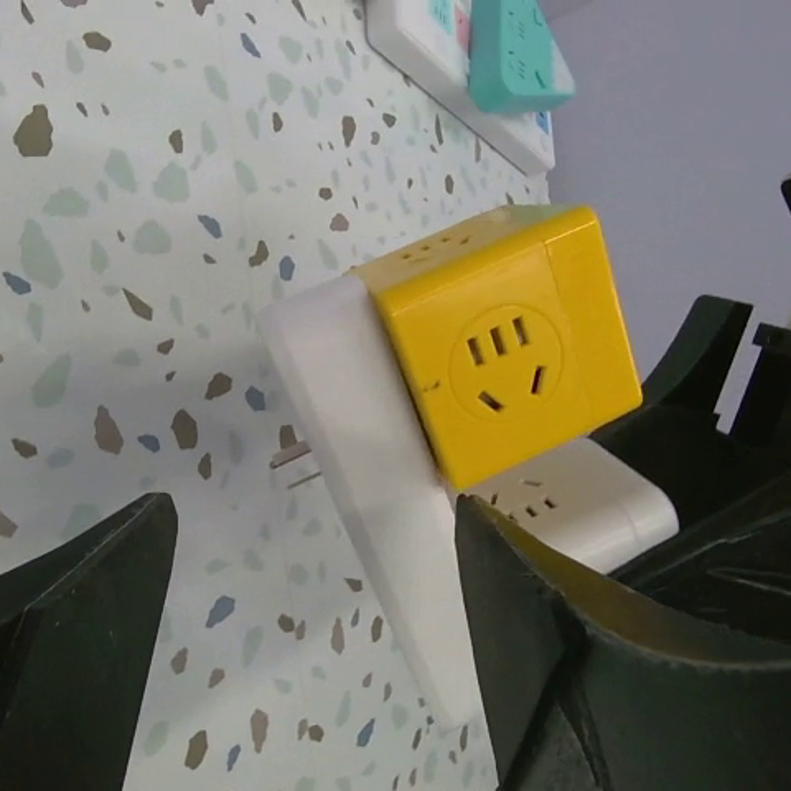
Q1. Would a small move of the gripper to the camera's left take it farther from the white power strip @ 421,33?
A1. yes

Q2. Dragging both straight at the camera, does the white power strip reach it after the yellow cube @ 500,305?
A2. yes

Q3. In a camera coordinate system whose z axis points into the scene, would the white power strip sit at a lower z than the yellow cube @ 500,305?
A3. no

